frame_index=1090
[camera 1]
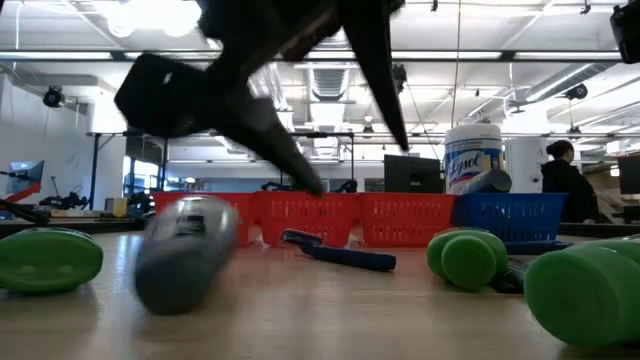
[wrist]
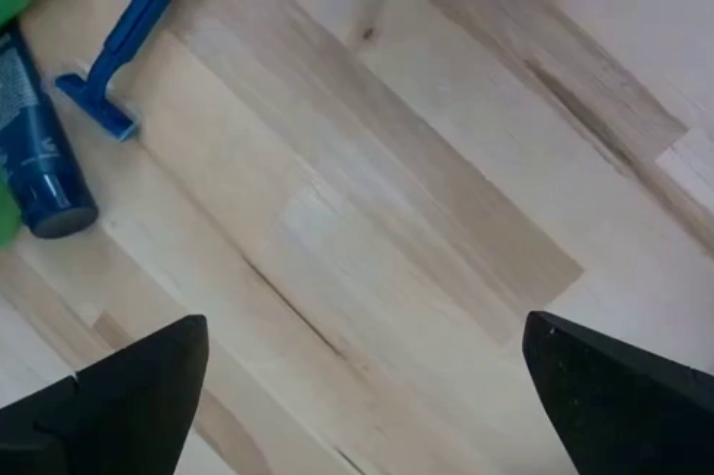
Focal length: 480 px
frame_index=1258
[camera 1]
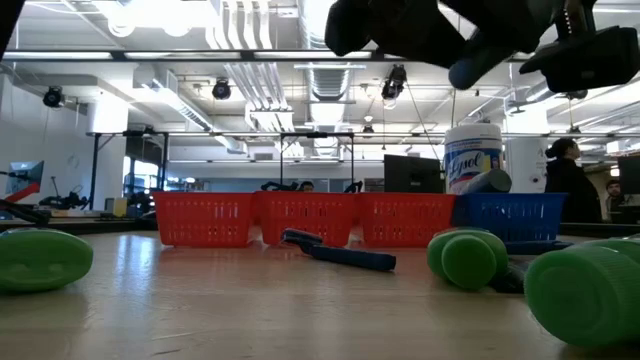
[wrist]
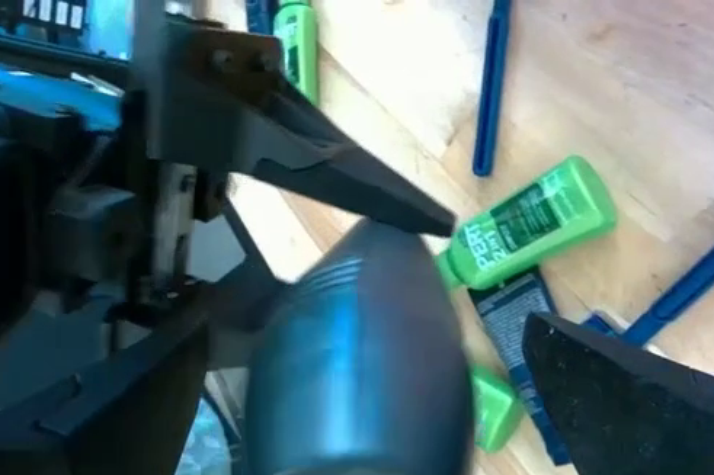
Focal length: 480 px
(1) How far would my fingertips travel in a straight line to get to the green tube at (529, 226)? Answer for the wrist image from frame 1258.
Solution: 146 millimeters
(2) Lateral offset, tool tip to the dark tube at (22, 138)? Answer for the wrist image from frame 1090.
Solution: left 142 millimeters
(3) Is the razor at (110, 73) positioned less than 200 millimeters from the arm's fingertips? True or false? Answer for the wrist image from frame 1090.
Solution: true
